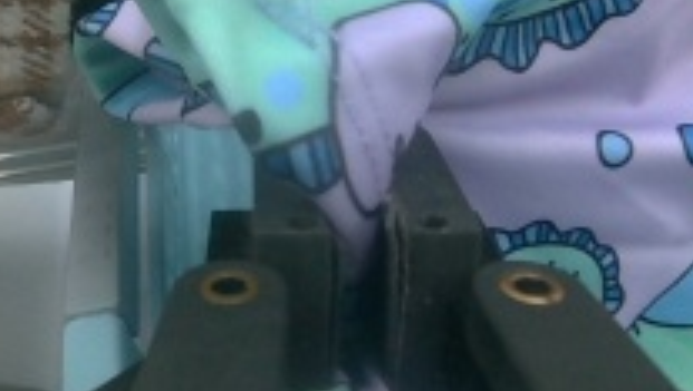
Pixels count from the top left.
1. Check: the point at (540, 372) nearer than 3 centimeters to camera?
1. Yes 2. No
2
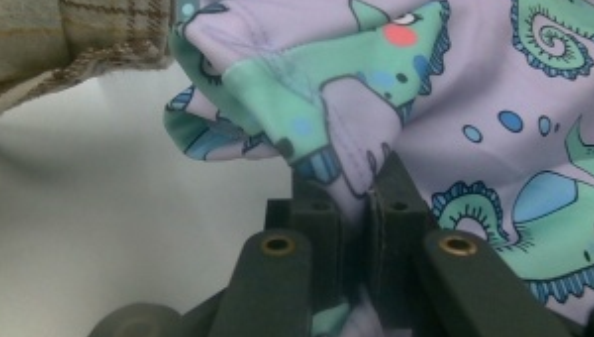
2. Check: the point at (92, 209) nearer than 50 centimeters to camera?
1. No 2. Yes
2
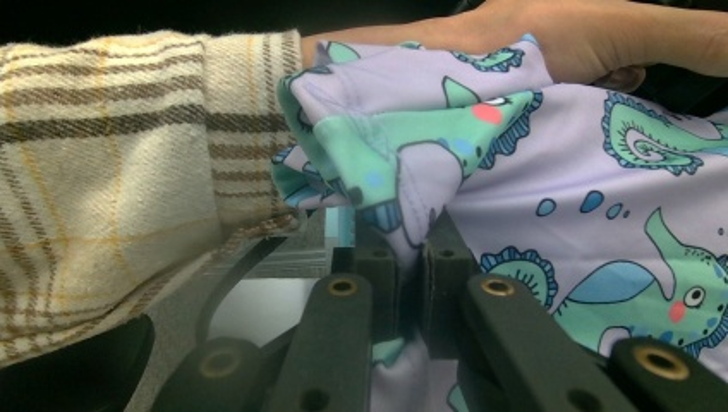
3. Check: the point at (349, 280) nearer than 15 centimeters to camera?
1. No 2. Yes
2
